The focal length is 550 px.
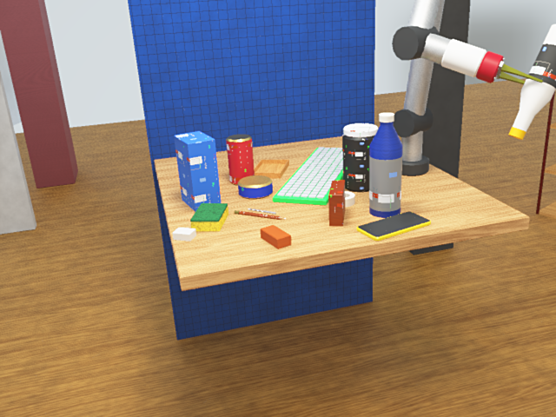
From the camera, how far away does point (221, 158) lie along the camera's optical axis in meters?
1.668

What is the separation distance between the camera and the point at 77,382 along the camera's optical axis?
1.753m

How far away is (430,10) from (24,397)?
1.590 meters

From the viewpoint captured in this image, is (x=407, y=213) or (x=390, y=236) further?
(x=407, y=213)

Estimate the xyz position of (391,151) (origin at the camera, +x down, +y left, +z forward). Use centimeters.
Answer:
(-11.6, -23.1, 112.1)

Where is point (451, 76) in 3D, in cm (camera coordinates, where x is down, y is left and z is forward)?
(-52.3, -68.9, 218.4)

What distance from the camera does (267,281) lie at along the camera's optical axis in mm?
1953

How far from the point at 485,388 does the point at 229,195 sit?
962 millimetres

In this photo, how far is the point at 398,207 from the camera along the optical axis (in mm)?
1177

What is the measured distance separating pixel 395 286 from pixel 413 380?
1.880 ft

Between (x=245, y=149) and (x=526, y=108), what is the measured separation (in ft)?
2.133

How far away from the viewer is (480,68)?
114.3cm

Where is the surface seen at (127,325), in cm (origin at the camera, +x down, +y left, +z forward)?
(43.5, 56.1, 204.5)

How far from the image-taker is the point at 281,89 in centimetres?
172.5

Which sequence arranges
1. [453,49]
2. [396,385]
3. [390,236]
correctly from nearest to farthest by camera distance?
[390,236], [453,49], [396,385]

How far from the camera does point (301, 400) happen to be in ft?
5.324

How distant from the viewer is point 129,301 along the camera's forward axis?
2.202 m

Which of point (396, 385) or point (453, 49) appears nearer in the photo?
point (453, 49)

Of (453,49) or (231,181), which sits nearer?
(453,49)

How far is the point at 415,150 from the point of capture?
4.625 feet

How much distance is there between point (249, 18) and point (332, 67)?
304 mm

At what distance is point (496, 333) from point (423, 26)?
1.154m

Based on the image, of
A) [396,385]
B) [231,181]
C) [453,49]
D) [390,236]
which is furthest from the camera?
[396,385]
